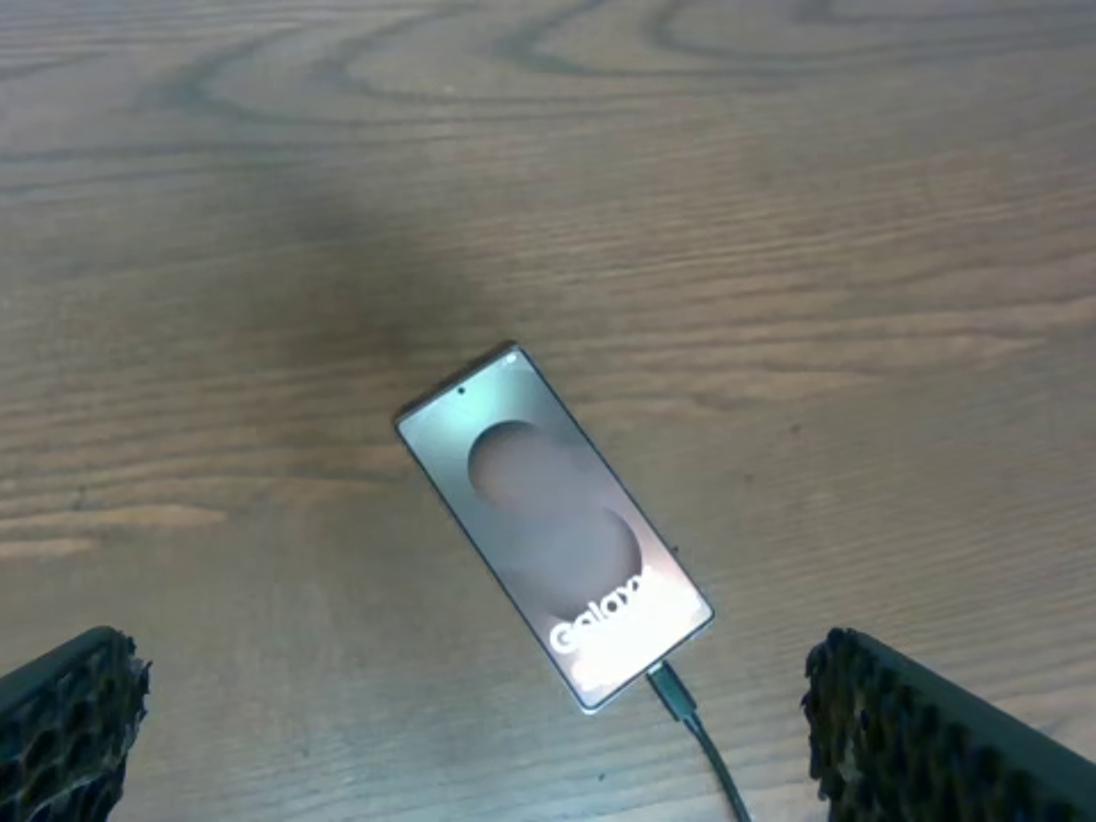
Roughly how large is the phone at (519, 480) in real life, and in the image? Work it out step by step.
Real size ~ 16.5 cm
Edge pixels: (447, 380), (652, 665)
Size in the image = sqrt((652 - 447)**2 + (665 - 380)**2) = 351 px
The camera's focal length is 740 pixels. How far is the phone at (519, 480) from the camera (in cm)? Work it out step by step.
Distance = focal length * real size / size in the image = 740 * 16.5 / 351 = 34.8 cm
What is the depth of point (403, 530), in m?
0.35
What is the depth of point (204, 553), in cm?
34.6
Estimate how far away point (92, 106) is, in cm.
41.9
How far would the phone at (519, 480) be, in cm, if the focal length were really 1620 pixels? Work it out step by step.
Distance = focal length * real size / size in the image = 1620 * 16.5 / 351 = 76.2 cm
